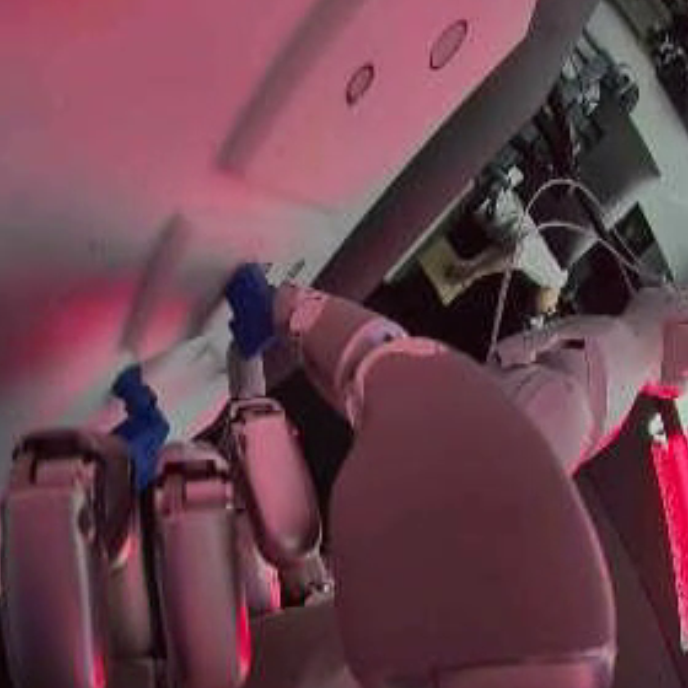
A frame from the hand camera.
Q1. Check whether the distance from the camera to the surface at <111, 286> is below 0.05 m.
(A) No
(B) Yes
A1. (A) No

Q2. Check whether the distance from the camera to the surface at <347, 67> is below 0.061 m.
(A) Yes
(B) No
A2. (B) No

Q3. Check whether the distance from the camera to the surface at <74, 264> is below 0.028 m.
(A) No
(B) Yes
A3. (A) No

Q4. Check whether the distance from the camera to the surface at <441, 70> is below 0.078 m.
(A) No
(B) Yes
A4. (A) No

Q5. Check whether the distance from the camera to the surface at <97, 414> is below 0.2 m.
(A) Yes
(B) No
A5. (A) Yes

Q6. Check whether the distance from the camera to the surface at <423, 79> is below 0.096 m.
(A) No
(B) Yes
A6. (A) No

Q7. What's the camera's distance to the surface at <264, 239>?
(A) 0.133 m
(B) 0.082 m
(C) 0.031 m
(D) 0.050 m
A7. (A) 0.133 m

